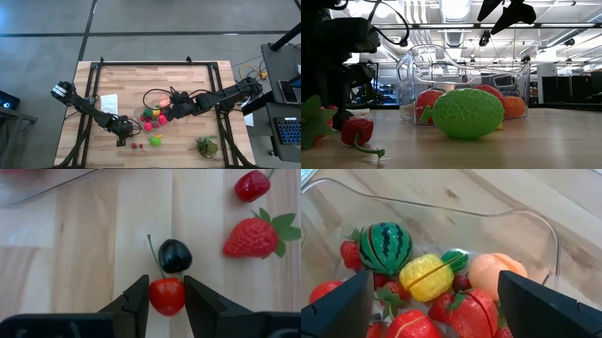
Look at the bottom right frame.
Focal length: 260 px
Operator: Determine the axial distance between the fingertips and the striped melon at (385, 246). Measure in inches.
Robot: About 6.3 in.
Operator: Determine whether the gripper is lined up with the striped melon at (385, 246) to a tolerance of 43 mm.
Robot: Nope.
